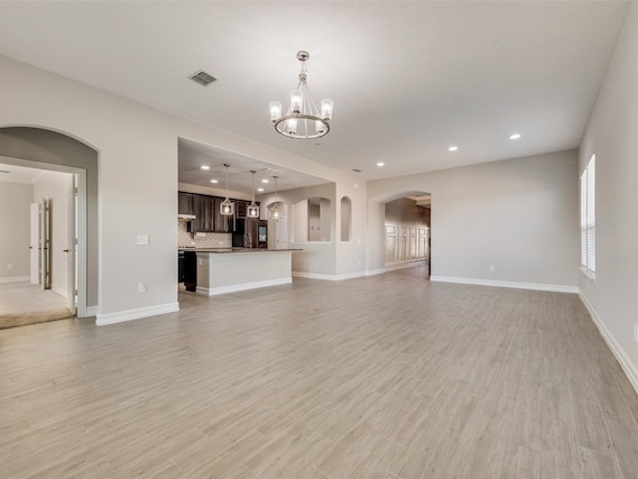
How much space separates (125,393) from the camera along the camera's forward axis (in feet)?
7.10

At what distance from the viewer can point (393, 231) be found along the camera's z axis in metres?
11.1

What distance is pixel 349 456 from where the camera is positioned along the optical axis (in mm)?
1522

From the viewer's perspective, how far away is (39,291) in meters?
6.19

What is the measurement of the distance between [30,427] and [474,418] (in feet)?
9.01

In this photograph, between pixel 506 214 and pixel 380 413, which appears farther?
pixel 506 214

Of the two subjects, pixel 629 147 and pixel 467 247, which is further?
pixel 467 247

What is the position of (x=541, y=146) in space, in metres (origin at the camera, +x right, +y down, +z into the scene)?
(4.55, -1.90, 5.84)

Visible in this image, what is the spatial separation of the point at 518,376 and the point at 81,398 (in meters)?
3.39

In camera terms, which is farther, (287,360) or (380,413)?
(287,360)

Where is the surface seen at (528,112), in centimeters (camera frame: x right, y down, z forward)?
(315, -190, 429)

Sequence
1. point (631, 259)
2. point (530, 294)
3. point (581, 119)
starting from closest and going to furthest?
point (631, 259)
point (581, 119)
point (530, 294)

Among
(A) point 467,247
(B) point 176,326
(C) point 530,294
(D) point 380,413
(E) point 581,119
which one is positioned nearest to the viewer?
(D) point 380,413

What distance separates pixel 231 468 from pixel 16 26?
4.06m

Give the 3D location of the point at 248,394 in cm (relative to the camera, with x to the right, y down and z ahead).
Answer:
(-53, 115, 216)

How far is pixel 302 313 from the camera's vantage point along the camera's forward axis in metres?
4.48

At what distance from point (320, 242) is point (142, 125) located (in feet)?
17.9

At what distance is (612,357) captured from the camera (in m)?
2.76

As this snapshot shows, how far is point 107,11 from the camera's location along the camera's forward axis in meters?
2.49

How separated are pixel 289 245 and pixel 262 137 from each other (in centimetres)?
468

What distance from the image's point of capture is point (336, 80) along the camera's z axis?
346 centimetres

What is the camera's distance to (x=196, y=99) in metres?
3.99

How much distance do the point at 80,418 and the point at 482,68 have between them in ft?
15.5
